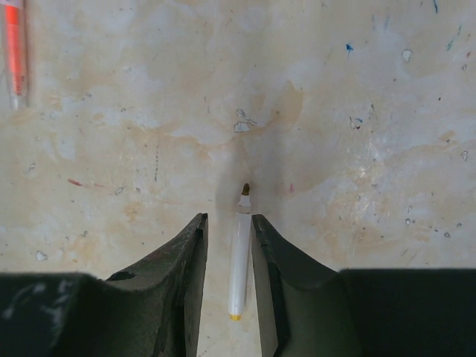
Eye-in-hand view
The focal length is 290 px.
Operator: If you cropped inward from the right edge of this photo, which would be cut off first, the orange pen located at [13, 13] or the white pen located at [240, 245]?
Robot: The white pen.
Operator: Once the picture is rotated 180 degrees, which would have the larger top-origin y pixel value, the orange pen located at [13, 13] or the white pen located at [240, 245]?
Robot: The orange pen.
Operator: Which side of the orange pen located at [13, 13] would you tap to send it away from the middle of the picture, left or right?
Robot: Right.
